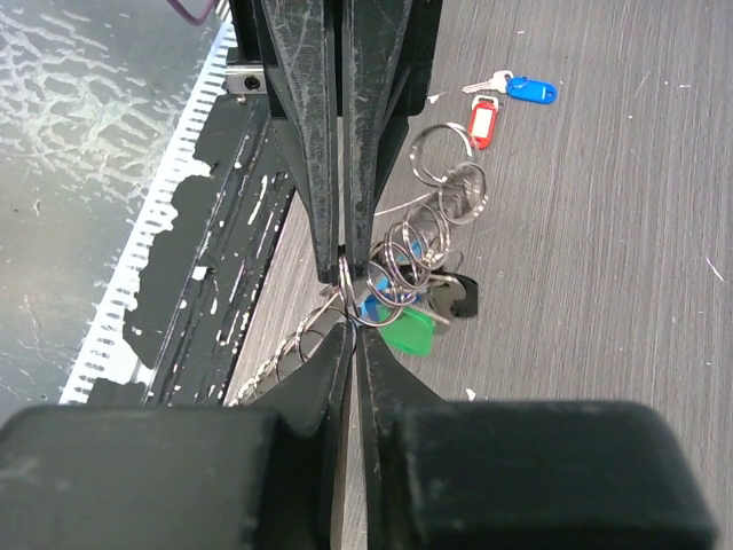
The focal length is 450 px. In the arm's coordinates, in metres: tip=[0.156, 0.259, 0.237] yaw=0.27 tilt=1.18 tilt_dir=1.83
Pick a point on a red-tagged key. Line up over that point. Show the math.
Red-tagged key: at (485, 105)
Spot straight below the gripper: (350, 385)
Error right in the image ~ 0.128 m
Error up in the image ~ 0.258 m
Image right, in the arm's axes = (cos(yaw), sin(yaw)) = (cos(0.27), sin(0.27)) = (0.964, 0.267)
Image up, in the arm's axes = (-sin(yaw), cos(yaw)) = (-0.267, 0.964)
Move = error right * image right + error up * image up = 0.128 * (0.964, 0.267) + 0.258 * (-0.267, 0.964) = (0.055, 0.283) m
Goal = tip + move = (0.156, 0.259) + (0.055, 0.283) = (0.211, 0.542) m
Length of the move = sqrt(0.055**2 + 0.283**2) = 0.288 m
Lined up already (within 0.02 m)? 0.288 >= 0.02, so no
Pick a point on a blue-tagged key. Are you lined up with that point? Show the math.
Blue-tagged key: at (522, 88)
Spot straight below the gripper: (350, 385)
Error right in the image ~ 0.166 m
Error up in the image ~ 0.279 m
Image right, in the arm's axes = (cos(yaw), sin(yaw)) = (cos(0.27), sin(0.27)) = (0.964, 0.267)
Image up, in the arm's axes = (-sin(yaw), cos(yaw)) = (-0.267, 0.964)
Move = error right * image right + error up * image up = 0.166 * (0.964, 0.267) + 0.279 * (-0.267, 0.964) = (0.086, 0.313) m
Goal = tip + move = (0.156, 0.259) + (0.086, 0.313) = (0.242, 0.572) m
Length of the move = sqrt(0.086**2 + 0.313**2) = 0.325 m
Lined up (within 0.02 m)? 0.325 >= 0.02, so no
